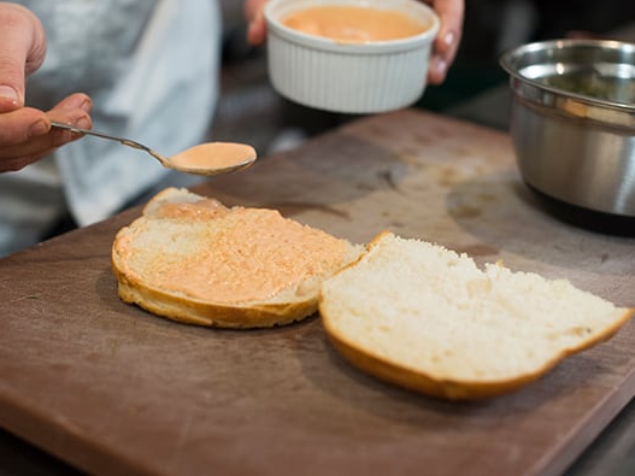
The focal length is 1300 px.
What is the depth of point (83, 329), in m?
0.548
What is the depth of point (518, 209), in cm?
67.4
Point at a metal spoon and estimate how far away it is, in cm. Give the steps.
Position in the image: (189, 157)
Edges: (52, 125), (250, 164)
Size in pixels = sqrt((250 - 52)**2 + (164 - 125)**2) = 202 px
Physical size ~ 9.4 cm
Depth = focal length * physical size / size in pixels = 1300 * 9.4 / 202 = 60.5 cm
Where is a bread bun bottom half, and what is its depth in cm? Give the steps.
Position in the image: (457, 319)
Edges: (319, 307), (621, 327)
Size in pixels = sqrt((621 - 319)**2 + (327 - 307)**2) = 303 px
Physical size ~ 12.3 cm
Depth = focal length * physical size / size in pixels = 1300 * 12.3 / 303 = 52.8 cm
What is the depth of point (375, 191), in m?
0.687
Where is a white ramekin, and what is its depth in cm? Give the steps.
Position in the image: (347, 60)
Edges: (268, 46), (427, 63)
Size in pixels = sqrt((427 - 268)**2 + (63 - 46)**2) = 160 px
Physical size ~ 8.3 cm
Depth = focal length * physical size / size in pixels = 1300 * 8.3 / 160 = 67.4 cm
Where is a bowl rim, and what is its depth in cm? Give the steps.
Position in the image: (344, 0)
Edges: (263, 11), (439, 25)
Size in pixels = sqrt((439 - 263)**2 + (25 - 11)**2) = 177 px
Physical size ~ 9.2 cm
Depth = focal length * physical size / size in pixels = 1300 * 9.2 / 177 = 67.6 cm
